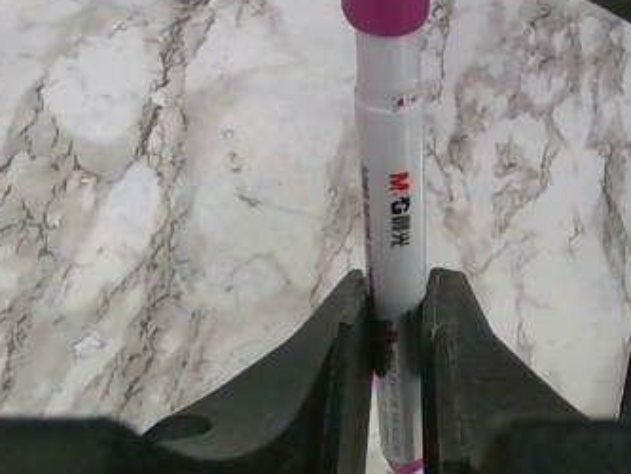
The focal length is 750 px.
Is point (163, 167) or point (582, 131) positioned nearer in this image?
point (163, 167)

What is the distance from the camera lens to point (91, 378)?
32.0 centimetres

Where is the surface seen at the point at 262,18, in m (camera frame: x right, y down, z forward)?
(-0.028, -0.121, 0.412)

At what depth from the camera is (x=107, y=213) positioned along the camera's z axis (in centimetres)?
34.4

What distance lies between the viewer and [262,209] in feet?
1.23

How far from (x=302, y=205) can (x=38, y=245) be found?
122mm

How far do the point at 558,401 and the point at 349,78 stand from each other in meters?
0.36

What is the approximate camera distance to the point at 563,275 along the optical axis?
1.442 feet

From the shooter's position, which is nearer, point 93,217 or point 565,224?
point 93,217

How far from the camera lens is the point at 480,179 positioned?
438 mm

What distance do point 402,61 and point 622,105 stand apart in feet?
1.57

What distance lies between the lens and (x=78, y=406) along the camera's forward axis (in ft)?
1.03

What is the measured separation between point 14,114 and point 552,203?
0.30 m

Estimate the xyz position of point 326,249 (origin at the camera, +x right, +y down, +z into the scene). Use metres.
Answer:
(0.007, 0.006, 0.381)

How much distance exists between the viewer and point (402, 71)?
3.76 inches

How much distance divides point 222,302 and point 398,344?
231 millimetres

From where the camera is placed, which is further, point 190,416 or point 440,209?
point 440,209

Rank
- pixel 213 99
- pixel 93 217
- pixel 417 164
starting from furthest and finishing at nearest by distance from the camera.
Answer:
pixel 213 99 → pixel 93 217 → pixel 417 164

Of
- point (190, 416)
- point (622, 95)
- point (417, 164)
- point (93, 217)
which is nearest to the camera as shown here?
point (190, 416)

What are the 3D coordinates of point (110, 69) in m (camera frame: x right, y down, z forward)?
(-0.095, -0.080, 0.367)

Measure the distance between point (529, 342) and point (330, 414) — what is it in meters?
0.35

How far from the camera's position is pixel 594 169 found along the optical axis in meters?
0.48

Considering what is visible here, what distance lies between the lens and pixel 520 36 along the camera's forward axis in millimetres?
496
